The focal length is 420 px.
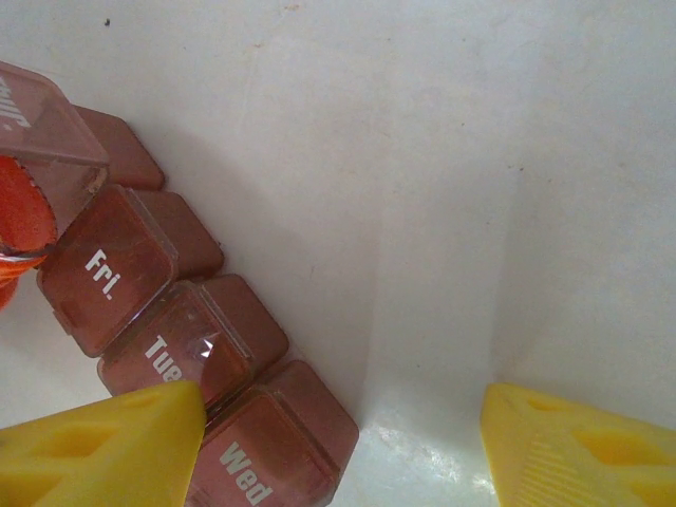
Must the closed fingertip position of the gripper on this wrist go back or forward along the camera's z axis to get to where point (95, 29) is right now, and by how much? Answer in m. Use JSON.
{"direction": "forward", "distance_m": 0.026}

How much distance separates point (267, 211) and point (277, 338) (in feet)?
0.107

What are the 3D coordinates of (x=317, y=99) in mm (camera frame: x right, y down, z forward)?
(-5, -37, 101)

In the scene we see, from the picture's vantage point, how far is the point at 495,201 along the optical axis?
0.090 m

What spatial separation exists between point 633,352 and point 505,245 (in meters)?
0.033

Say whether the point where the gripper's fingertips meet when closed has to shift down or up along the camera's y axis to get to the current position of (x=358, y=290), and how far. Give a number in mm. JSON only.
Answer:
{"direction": "up", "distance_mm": 24}

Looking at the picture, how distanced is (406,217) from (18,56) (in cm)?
13.3

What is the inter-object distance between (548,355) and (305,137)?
0.075 metres

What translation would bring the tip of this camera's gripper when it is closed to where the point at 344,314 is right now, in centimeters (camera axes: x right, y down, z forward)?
(0.1, -1.8, 1.0)

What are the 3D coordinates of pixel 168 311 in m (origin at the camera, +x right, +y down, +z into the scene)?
(-0.038, 0.013, 0.094)

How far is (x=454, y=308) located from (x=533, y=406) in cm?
2.6

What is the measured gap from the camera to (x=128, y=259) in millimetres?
95

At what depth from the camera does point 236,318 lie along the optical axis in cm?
9.6

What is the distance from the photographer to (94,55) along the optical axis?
0.396ft

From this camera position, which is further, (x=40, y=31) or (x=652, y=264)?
(x=40, y=31)

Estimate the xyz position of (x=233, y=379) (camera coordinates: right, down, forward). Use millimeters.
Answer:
(-23, 28, 92)

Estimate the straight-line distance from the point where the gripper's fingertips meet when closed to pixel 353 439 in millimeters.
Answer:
15

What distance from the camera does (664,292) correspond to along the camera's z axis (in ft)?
0.269

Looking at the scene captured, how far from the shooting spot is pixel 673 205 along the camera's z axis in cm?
8.0

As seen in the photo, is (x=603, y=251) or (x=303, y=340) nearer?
(x=603, y=251)

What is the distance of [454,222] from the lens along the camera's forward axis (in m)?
0.094

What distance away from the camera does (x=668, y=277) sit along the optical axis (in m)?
0.082

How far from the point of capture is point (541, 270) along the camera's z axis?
8.9cm

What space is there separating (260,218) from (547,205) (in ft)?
0.224
